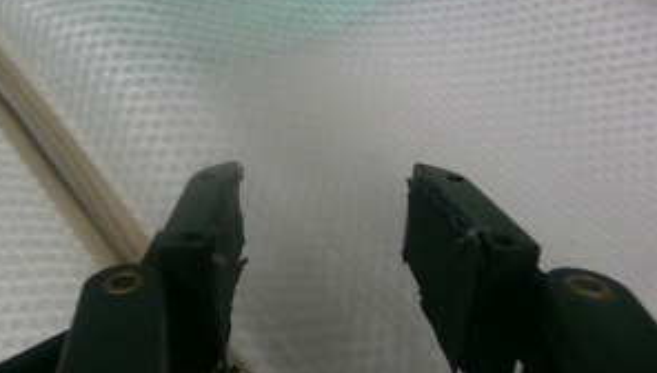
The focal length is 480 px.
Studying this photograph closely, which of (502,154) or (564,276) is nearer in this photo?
(564,276)

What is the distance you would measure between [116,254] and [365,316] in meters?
0.070

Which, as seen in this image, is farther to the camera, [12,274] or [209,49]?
[209,49]

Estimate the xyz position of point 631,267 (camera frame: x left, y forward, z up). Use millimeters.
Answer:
(-86, 147, -23)

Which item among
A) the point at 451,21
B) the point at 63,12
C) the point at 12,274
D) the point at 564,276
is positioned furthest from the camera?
the point at 451,21

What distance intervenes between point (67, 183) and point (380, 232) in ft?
0.306

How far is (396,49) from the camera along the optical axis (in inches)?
6.77

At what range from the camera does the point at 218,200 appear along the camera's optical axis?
8.5 centimetres

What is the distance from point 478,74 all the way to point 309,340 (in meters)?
0.106

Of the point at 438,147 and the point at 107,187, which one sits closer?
the point at 107,187

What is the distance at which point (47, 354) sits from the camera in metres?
0.060

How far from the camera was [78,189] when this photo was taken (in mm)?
134

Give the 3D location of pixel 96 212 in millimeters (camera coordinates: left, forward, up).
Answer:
(66, 132, -7)

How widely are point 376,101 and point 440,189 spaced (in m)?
0.077

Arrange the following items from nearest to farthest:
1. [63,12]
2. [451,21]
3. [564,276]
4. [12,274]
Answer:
[564,276]
[12,274]
[63,12]
[451,21]

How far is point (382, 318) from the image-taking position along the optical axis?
131 mm

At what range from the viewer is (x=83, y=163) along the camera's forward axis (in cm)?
13.7

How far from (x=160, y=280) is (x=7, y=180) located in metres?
0.098

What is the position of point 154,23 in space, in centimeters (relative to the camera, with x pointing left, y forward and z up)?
(5.8, 15.5, 5.5)

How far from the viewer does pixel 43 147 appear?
13.8 centimetres

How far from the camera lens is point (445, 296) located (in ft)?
0.279

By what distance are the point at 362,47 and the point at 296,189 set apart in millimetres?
61

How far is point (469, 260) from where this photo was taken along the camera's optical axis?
77 mm
